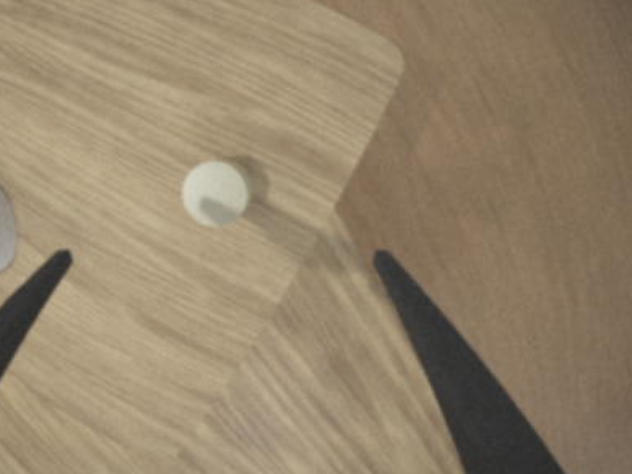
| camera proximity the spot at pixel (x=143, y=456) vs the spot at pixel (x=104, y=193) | the spot at pixel (x=104, y=193) |
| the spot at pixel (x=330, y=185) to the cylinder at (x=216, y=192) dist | 3.0 in |
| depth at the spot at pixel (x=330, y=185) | 9.1 in |
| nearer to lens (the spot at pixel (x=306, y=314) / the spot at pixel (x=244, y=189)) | the spot at pixel (x=244, y=189) |
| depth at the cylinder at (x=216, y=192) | 7.8 in |
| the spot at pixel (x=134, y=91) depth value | 8.0 in |
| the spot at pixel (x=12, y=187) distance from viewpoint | 8.2 in |
